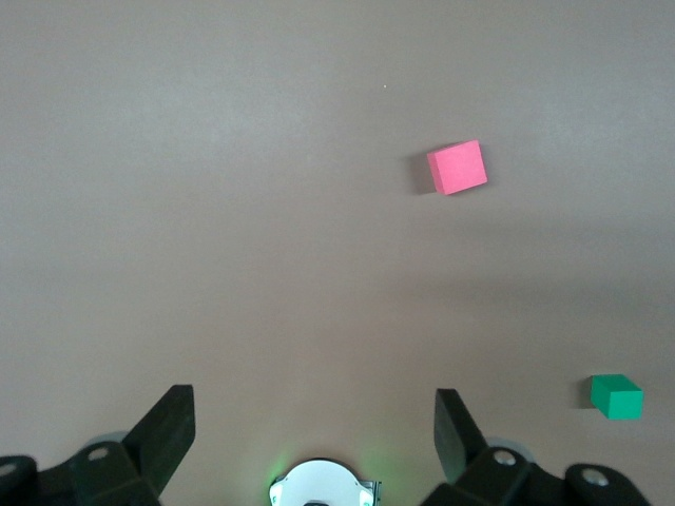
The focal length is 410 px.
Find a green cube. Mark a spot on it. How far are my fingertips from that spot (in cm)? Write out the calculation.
Where the fingertips would meet: pixel (315, 411), depth ≈ 16.4 cm
Green cube: pixel (617, 395), depth ≈ 63.4 cm
Ahead = object depth - fingertip depth = 63.4 - 16.4 = 47.0 cm
Right of the fingertips ≈ 44.3 cm
Down from the fingertips ≈ 15.4 cm
Distance = sqrt(ahead^2 + right^2 + down^2) = sqrt(47.0^2 + 44.3^2 + 15.4^2) = 66.4 cm
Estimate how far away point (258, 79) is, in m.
0.592
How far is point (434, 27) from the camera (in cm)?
56.6
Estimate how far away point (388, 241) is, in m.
0.641
